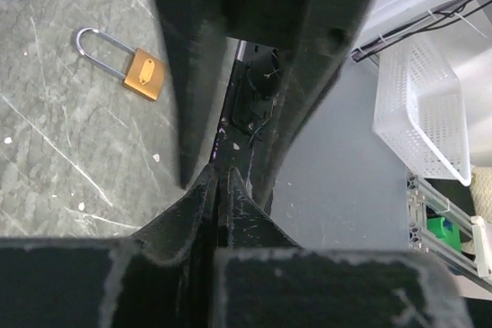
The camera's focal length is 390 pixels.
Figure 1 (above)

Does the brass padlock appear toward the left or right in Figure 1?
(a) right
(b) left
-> (b)
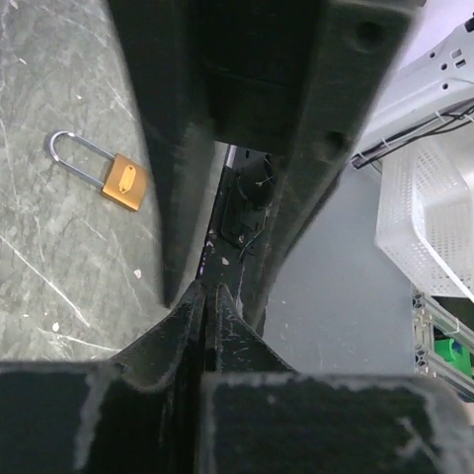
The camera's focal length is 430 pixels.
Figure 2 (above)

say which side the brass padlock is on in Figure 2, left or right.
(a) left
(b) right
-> (a)
